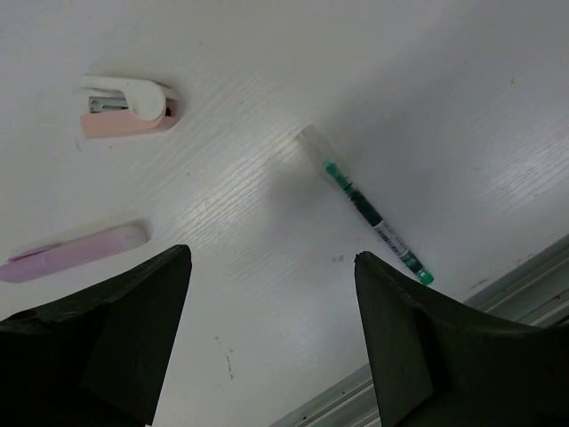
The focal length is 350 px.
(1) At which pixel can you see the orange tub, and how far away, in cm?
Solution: not found
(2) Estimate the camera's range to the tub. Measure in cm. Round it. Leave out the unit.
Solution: not in the image
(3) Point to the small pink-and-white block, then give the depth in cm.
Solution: (132, 106), 22 cm
